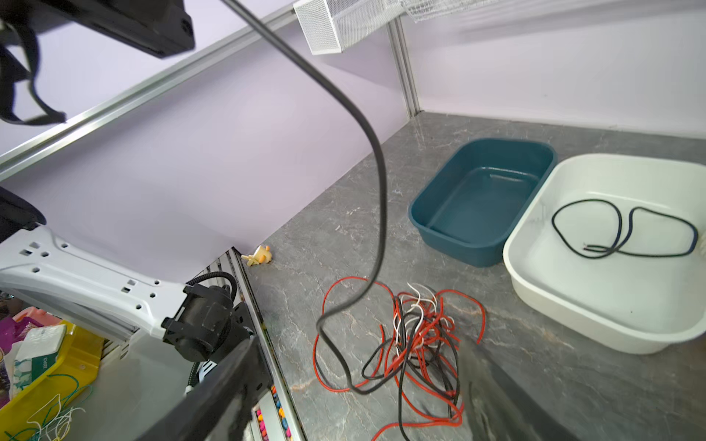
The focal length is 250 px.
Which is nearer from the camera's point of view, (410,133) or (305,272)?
(305,272)

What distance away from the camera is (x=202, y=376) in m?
0.446

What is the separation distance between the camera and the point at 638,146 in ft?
1.377

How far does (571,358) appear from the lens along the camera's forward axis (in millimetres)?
273

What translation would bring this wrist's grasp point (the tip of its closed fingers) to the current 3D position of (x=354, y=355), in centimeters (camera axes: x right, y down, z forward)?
(-0.3, 14.9, 27.3)

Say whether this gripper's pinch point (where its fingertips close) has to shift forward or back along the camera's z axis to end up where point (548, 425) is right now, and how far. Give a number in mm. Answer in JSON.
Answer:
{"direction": "back", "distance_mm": 36}

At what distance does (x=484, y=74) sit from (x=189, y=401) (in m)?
0.775

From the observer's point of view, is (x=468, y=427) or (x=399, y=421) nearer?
(x=468, y=427)

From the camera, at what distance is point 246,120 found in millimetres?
609

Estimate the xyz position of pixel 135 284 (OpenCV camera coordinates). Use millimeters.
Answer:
(-296, 92, 330)

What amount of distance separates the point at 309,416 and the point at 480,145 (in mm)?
521

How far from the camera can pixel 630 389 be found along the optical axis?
9.46 inches

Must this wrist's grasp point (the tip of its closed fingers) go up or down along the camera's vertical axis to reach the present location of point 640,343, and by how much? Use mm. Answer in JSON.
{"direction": "down", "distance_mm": 64}

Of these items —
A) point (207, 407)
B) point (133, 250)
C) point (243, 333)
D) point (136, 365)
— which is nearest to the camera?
point (207, 407)

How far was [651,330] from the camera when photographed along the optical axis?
0.854ft

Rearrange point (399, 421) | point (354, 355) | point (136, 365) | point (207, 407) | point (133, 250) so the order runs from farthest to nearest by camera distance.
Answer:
point (133, 250) → point (136, 365) → point (354, 355) → point (399, 421) → point (207, 407)

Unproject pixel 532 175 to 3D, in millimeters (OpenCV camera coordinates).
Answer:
(321, -62, 452)

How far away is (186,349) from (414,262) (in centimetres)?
36.2

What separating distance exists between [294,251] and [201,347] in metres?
0.266

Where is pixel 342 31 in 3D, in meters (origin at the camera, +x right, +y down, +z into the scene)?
(-0.029, -0.346, 0.508)

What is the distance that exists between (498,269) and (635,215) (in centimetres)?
19.1

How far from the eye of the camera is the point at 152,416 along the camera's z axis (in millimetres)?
426

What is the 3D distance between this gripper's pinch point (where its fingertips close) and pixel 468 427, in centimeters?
27.0

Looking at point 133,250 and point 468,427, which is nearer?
point 468,427

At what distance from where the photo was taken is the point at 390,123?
0.864m

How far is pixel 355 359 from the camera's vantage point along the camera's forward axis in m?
0.363

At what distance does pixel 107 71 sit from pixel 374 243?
58.7 cm
